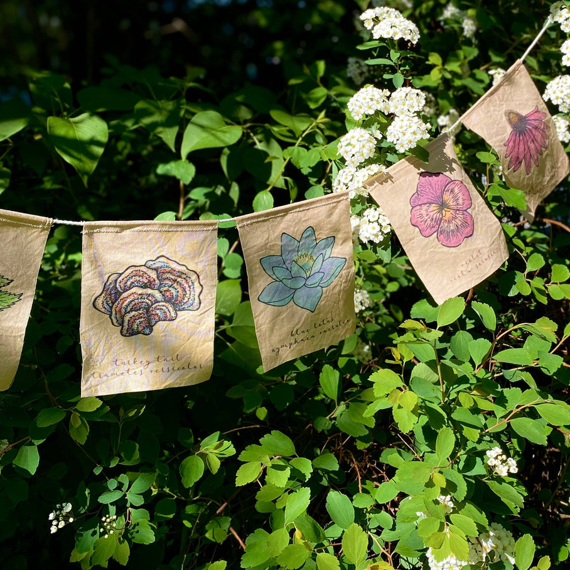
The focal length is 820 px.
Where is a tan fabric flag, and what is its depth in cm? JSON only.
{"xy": [147, 304], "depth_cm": 71.6}
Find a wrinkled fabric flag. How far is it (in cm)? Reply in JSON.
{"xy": [301, 277], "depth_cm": 74.8}
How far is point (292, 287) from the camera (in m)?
0.745
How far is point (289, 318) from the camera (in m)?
0.742
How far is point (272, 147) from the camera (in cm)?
88.7
